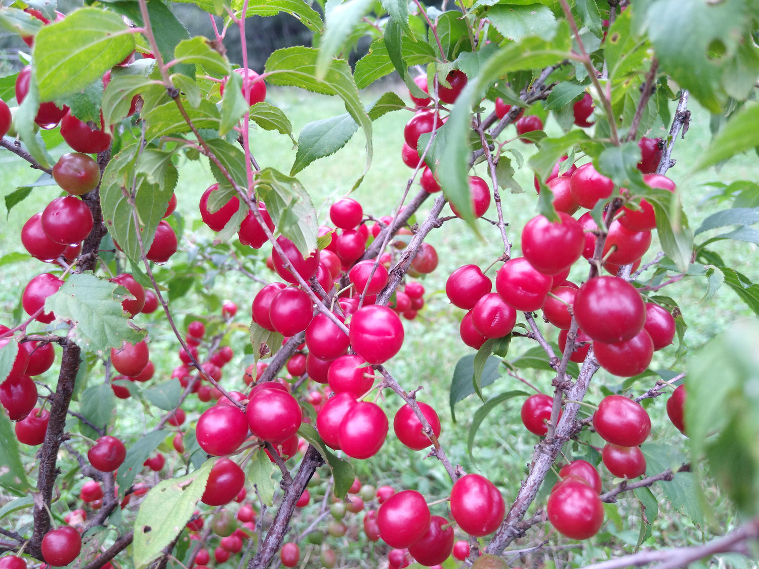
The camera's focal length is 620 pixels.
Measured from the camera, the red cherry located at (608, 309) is 6.3in away.
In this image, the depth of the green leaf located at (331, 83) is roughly 7.9in.
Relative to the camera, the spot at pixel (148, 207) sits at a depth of 8.8in.
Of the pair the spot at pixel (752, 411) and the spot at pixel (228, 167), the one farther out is the spot at pixel (228, 167).
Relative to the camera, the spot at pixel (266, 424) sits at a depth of 8.3in.
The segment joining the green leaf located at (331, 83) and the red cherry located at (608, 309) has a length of 4.3in.
